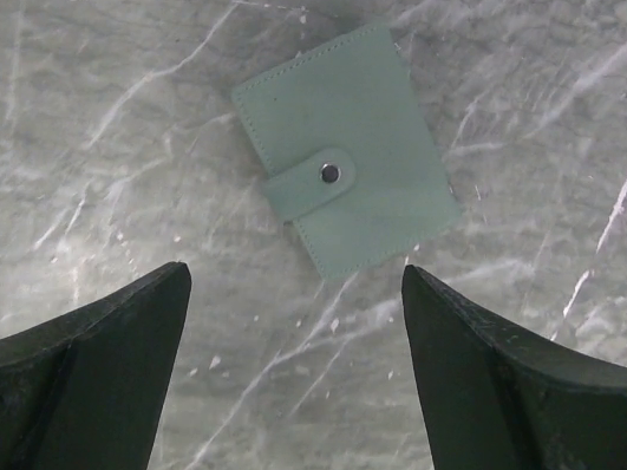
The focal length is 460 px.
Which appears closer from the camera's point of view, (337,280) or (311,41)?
(311,41)

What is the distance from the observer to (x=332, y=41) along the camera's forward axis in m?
0.196

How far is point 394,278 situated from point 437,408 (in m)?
0.141

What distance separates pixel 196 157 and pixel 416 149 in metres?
0.104

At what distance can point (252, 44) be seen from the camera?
0.205 m

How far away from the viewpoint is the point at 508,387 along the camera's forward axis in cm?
7.8

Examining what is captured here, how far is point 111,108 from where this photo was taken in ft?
0.670

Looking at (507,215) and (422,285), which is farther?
(507,215)

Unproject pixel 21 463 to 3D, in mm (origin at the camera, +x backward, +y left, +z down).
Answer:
(-67, 42, 33)

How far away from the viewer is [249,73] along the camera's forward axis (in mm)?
209

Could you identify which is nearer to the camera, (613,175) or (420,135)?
(420,135)

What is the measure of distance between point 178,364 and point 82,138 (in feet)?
0.407

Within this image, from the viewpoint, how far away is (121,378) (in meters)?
0.096

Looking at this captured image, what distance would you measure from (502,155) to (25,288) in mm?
249

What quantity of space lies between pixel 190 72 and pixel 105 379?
0.154 m

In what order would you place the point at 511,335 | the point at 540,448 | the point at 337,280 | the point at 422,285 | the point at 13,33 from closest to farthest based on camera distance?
the point at 540,448 → the point at 511,335 → the point at 422,285 → the point at 13,33 → the point at 337,280

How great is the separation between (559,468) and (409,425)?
23.9 cm

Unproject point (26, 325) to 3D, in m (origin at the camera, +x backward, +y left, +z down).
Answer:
(-0.229, 0.143, 0.045)

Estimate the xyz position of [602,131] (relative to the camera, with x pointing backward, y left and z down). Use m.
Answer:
(-0.245, -0.156, -0.056)

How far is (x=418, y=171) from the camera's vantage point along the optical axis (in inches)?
8.65

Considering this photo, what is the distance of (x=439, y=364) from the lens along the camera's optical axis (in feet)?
0.371

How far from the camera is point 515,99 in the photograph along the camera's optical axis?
23.2 cm

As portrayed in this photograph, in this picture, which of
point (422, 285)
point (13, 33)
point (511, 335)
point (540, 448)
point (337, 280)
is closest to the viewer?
point (540, 448)
